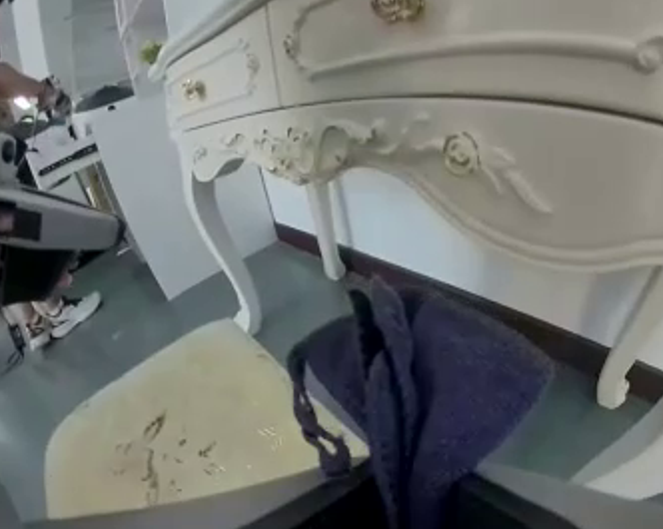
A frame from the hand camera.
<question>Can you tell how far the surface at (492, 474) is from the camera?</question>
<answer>roughly 63mm</answer>
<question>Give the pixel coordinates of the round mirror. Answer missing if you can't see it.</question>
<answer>missing</answer>
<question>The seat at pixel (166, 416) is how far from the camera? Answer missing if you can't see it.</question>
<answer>roughly 224mm</answer>
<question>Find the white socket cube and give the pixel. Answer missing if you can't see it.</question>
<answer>missing</answer>
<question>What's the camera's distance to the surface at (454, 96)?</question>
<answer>roughly 167mm</answer>
